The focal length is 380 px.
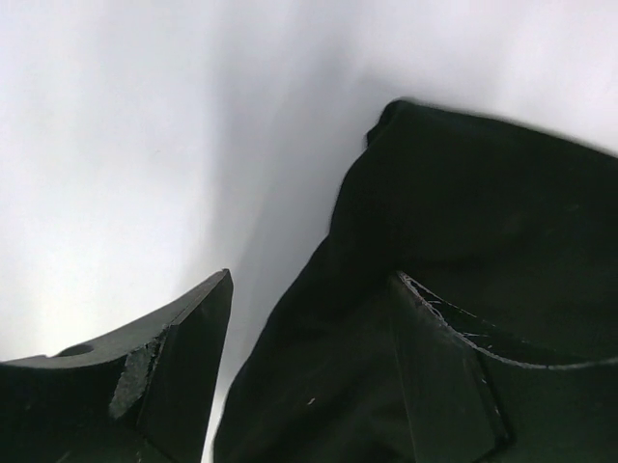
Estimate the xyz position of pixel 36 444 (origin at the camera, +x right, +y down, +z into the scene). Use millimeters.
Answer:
(-37, 28, 51)

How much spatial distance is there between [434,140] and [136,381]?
0.14 meters

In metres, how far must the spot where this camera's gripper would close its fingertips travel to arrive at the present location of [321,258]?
0.03

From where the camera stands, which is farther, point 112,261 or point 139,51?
point 112,261

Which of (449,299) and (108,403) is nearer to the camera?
(108,403)

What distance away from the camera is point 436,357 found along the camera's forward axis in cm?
9.3

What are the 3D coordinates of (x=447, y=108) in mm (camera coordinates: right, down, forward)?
(61, -57, 169)

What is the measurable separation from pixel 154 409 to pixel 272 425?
0.13 metres

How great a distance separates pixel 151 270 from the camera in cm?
20.0

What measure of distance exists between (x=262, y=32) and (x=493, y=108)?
108 mm

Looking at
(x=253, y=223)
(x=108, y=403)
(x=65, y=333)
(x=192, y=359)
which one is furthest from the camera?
(x=65, y=333)

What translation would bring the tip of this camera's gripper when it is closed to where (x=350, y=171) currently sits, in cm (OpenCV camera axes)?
(1.8, -4.5, 1.4)

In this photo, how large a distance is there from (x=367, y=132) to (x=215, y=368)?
0.389 ft

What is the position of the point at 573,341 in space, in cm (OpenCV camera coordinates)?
(11.7, 4.8, 16.7)

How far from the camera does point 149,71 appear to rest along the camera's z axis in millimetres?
172

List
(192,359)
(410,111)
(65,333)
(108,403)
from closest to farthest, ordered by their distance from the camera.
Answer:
1. (108,403)
2. (192,359)
3. (410,111)
4. (65,333)

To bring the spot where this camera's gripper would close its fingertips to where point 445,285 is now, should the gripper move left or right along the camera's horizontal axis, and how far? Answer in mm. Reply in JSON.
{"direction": "right", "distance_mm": 61}

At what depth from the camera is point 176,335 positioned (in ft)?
0.30

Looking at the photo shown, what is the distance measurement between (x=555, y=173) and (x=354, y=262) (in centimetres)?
9.2

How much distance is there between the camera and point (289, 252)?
0.632ft

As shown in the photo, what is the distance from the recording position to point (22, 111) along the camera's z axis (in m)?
0.18

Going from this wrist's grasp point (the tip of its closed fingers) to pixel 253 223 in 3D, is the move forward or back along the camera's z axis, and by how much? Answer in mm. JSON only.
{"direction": "forward", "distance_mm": 40}

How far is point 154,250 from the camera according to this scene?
19.7 centimetres

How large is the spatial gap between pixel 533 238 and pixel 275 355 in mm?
129

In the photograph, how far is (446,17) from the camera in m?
0.16

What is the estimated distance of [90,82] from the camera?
17.4 centimetres

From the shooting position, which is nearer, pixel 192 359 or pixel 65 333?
pixel 192 359
